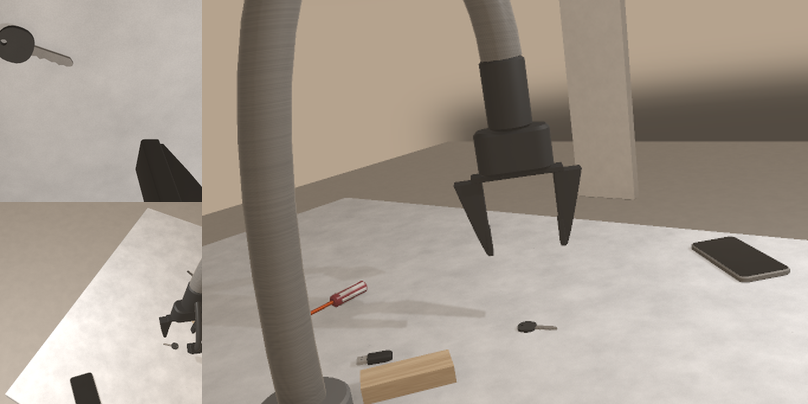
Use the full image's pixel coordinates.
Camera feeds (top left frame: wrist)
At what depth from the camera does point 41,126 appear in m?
0.231

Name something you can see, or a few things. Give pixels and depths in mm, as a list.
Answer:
- key (24, 47): 190 mm

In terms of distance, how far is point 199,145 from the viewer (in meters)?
0.261

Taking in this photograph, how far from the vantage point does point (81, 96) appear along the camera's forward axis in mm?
220

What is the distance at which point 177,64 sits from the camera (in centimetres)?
21.5

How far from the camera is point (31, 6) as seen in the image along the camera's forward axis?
0.179 m

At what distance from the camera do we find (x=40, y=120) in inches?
8.96

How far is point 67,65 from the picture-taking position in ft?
0.661

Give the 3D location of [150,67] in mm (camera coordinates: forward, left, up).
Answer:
(214, -31, 21)

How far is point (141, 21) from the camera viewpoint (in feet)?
0.637

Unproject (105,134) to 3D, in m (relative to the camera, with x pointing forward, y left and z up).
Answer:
(0.243, -0.003, -0.024)
